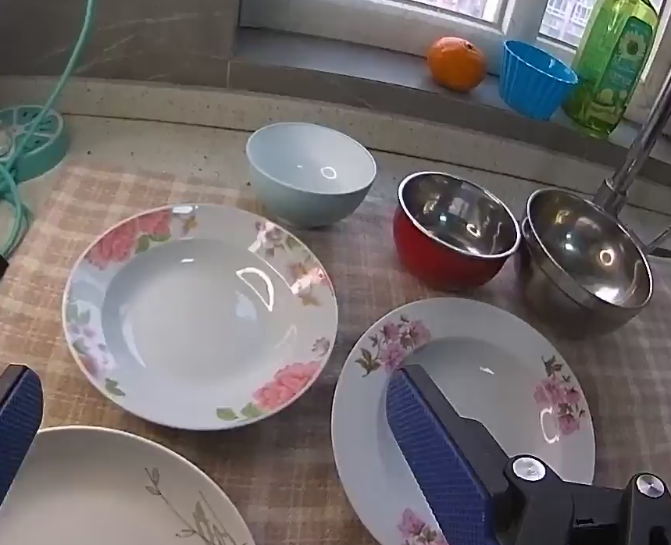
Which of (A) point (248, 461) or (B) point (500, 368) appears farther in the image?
(B) point (500, 368)

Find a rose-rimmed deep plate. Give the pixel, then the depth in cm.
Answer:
(200, 316), 32.5 cm

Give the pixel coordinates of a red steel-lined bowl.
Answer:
[454, 226]

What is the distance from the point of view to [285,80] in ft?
1.69

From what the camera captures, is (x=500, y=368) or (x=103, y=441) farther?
(x=500, y=368)

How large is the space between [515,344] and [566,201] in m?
0.17

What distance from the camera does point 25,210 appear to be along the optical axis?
381 millimetres

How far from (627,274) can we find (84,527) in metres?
0.47

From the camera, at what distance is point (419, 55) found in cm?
61.2

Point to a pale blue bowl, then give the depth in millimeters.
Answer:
[311,176], 420 millimeters

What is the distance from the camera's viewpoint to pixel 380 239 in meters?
0.42

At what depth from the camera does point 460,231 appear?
1.398 feet

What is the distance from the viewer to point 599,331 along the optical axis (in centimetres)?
36.3

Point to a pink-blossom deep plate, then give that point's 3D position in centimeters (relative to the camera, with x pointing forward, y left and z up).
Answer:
(507, 390), at (34.4, -13.4, -8.9)

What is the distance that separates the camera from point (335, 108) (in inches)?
21.11

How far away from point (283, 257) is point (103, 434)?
17.8 cm

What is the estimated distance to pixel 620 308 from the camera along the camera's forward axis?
13.15 inches

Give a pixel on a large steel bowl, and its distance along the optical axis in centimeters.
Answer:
[587,261], 41.9 centimeters

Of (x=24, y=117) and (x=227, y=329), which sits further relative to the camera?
(x=24, y=117)

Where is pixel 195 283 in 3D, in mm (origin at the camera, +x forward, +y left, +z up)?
(341, 102, -9)

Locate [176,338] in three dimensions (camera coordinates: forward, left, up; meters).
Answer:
(0.309, 0.105, -0.046)

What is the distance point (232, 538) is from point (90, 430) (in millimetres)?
96
